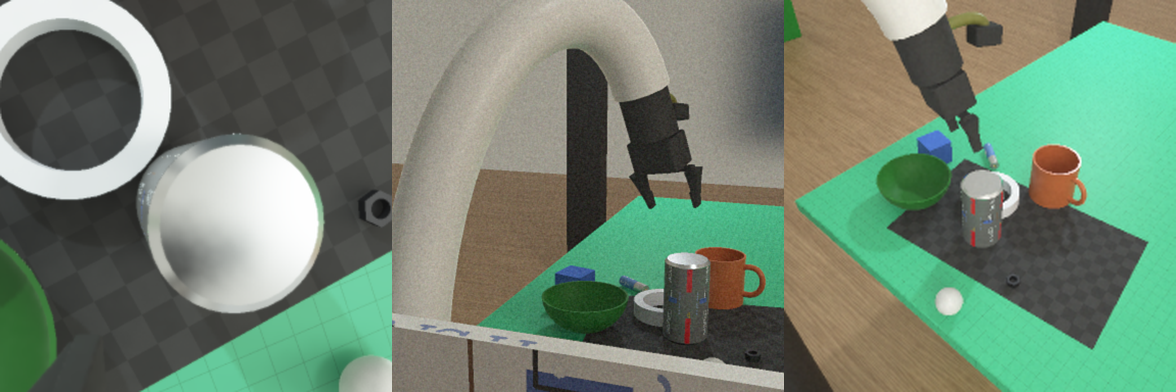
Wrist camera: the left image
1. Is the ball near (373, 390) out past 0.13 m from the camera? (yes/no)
yes
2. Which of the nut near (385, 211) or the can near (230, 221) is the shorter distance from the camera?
the can
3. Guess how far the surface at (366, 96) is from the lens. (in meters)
0.330 m
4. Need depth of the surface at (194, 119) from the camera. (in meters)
0.317 m
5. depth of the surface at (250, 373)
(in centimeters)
33.1 cm
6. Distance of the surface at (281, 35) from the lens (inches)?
12.6 in
